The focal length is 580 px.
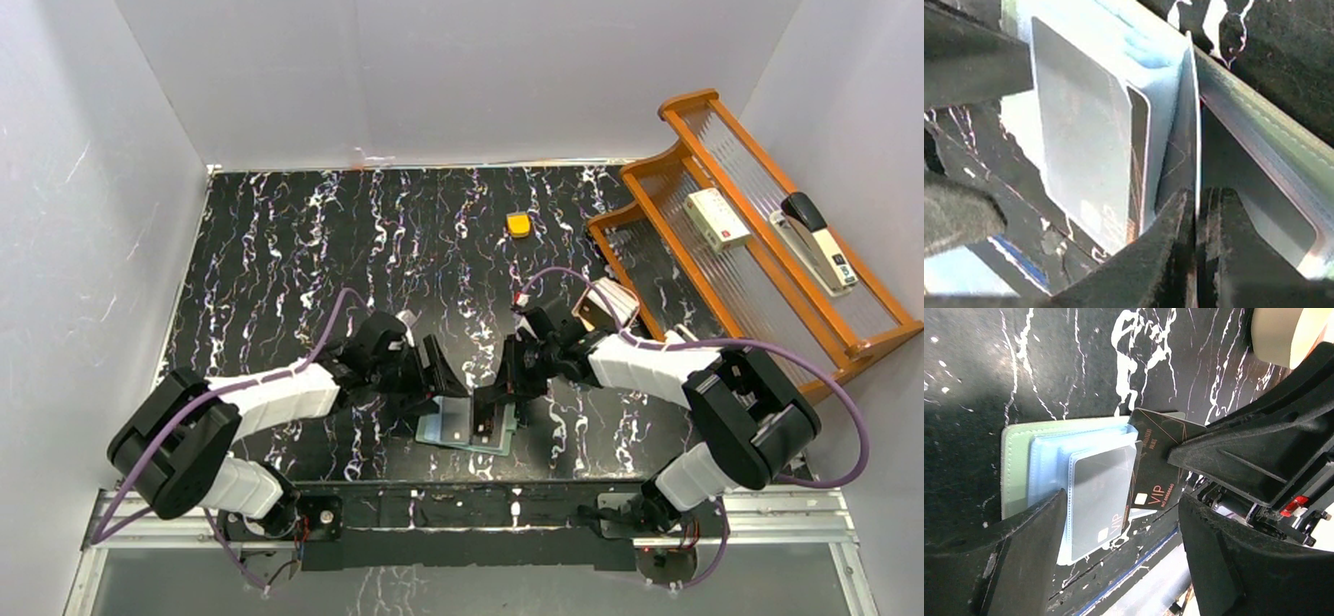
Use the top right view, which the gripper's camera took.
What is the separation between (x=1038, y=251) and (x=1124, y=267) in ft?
0.868

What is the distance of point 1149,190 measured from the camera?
19.2 cm

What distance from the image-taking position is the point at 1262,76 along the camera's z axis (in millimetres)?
144

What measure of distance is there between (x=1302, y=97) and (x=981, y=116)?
202mm

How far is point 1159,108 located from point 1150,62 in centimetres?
1.4

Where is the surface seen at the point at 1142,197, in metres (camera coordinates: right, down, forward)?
(0.005, 0.014, 0.194)

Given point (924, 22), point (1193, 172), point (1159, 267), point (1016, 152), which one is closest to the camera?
point (1159, 267)

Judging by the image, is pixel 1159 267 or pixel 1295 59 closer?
pixel 1159 267

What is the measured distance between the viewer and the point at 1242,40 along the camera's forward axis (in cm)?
14.3

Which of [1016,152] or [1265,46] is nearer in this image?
[1265,46]

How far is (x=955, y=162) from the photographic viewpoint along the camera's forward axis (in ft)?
1.246

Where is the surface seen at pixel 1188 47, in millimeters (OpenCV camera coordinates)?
(16, -29, 156)

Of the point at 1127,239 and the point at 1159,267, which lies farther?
the point at 1127,239

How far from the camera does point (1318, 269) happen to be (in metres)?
0.160

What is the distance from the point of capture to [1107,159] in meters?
0.203

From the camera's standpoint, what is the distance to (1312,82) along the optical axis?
0.132 metres

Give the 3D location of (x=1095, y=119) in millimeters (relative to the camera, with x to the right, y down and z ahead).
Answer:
(-11, -12, 196)

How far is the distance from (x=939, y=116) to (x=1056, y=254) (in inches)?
4.16

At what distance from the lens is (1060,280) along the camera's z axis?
13.77 inches

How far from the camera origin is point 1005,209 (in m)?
0.357

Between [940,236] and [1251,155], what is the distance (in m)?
0.082

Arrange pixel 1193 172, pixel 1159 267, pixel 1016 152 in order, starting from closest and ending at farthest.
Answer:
pixel 1159 267 → pixel 1193 172 → pixel 1016 152

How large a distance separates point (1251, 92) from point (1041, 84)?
91 mm
